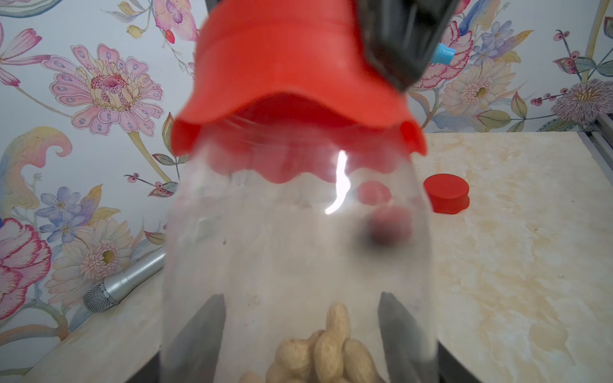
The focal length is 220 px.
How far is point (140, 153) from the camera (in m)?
0.411
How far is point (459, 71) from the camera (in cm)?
52.7
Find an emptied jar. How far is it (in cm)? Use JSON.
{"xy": [269, 331], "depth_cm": 13.5}
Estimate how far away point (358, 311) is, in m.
0.146
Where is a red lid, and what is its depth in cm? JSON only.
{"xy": [445, 188], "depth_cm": 36.0}
